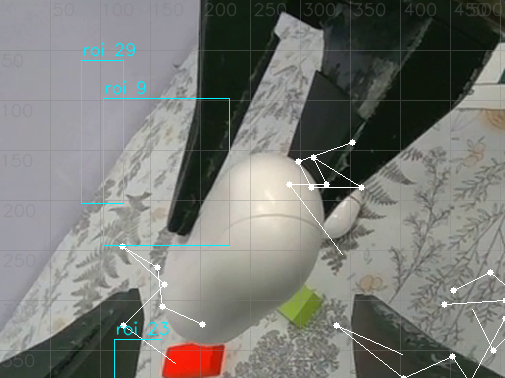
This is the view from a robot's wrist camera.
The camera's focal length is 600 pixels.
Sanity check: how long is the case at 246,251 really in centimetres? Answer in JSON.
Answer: {"value_cm": 5.5}
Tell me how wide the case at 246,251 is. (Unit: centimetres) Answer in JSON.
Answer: {"value_cm": 3.2}
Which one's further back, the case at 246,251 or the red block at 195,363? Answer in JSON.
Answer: {"value": "red block"}
